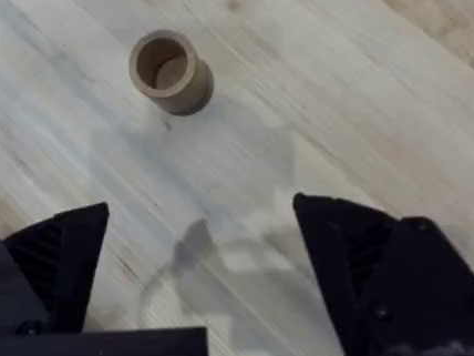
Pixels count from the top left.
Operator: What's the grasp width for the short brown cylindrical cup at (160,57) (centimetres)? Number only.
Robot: 5.3
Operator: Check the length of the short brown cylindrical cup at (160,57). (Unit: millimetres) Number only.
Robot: 79
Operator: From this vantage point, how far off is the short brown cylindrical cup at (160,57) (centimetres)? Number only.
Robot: 36.6
